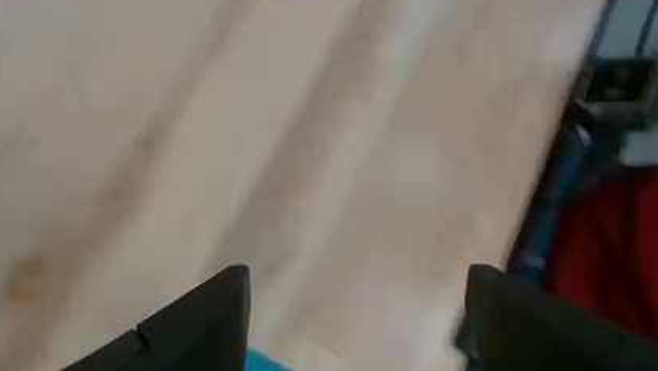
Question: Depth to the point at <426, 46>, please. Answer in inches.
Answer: 10.8 in

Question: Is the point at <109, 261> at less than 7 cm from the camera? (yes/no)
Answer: No

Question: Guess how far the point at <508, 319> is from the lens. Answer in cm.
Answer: 8.8 cm

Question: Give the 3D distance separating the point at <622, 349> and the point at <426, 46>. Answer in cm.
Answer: 22.7 cm

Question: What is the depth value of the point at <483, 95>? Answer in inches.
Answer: 12.2 in

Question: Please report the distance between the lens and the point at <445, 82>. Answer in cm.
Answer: 28.5 cm

